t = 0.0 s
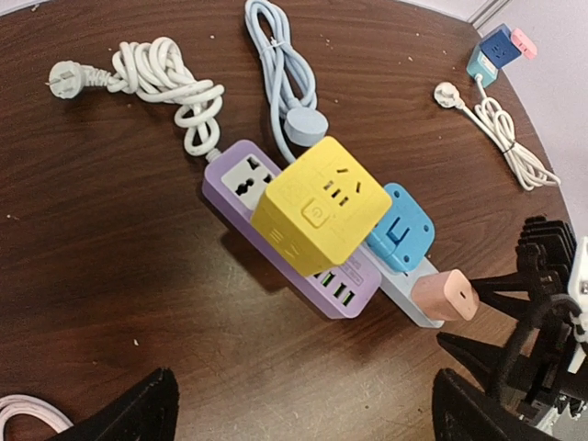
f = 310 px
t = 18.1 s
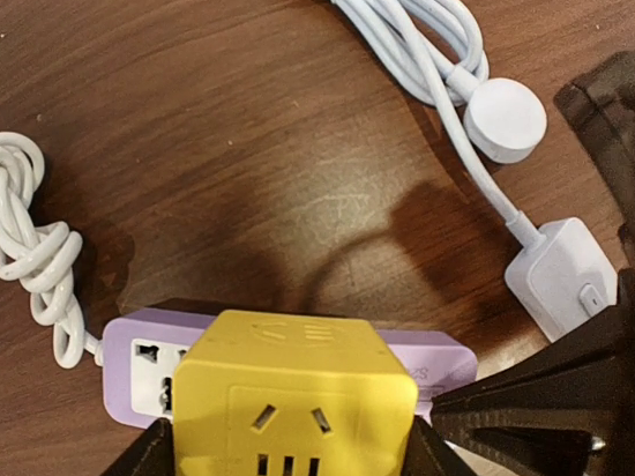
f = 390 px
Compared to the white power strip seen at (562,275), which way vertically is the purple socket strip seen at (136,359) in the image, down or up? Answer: down
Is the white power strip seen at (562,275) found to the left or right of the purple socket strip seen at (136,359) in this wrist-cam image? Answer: right
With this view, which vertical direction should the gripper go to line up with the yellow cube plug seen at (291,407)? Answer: up
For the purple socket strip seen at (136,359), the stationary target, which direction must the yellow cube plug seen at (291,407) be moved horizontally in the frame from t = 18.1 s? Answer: left
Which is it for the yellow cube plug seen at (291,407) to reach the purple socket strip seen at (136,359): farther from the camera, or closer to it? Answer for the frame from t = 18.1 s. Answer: farther
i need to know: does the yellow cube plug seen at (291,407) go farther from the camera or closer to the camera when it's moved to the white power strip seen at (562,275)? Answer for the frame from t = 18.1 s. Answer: farther
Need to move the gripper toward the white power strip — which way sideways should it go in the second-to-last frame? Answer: right
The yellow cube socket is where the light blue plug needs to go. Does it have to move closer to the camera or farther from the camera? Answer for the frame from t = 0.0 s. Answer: closer
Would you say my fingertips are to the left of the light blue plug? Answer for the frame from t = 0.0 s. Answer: yes
